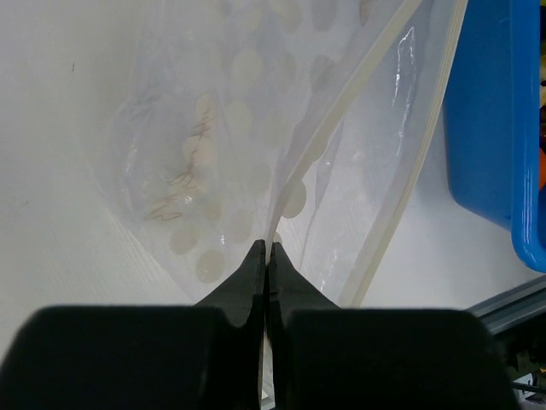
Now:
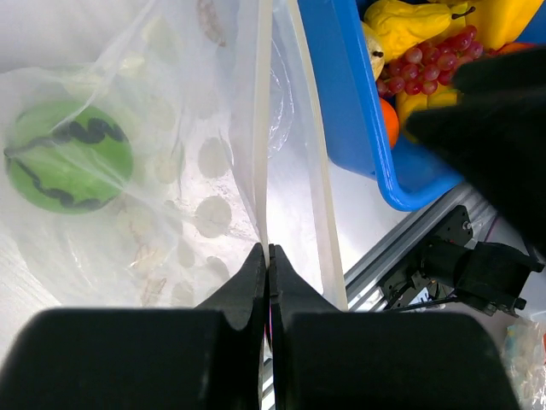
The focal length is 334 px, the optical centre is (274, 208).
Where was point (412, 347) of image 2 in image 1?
on the gripper
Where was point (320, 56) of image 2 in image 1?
[474, 81]
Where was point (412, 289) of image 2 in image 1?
[514, 370]
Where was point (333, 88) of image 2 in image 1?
[480, 116]
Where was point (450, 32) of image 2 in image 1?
out of view
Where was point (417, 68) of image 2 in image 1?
out of view
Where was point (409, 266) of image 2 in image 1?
[516, 340]
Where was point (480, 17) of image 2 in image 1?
out of view
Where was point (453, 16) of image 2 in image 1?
out of view
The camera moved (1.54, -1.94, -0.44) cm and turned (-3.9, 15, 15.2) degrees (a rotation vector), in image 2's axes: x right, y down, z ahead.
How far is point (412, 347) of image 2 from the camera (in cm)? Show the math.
Match in image 1: it moves with the camera, so can't triangulate
Depth by eye: about 3.2 cm
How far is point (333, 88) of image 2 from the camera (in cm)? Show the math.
Match in image 1: (480, 116)
Lens distortion: small
Corrected for the turn = (480, 116) rotated by (3.9, -15, -15.2) degrees = (348, 66)
Parallax in y = 66 - 88 = -22 px
Pixels from centre = 66 - 208 = -142 px
Depth = (focal length * move down - pixels from centre * move ahead) / parallax = (334 * (-1.94) - (-142) * (-0.44)) / (-22) = (-647.96 - 62.48) / (-22) = -710.44 / (-22) = 32.3 cm
